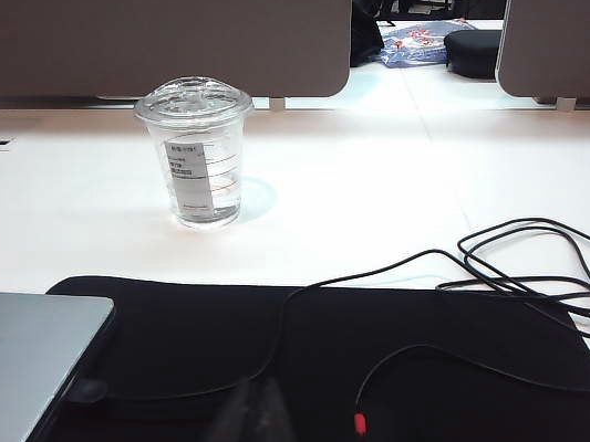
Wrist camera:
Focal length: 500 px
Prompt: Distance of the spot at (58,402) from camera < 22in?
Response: Yes.

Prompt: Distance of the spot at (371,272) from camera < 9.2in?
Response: No.

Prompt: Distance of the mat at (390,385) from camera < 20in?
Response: Yes.

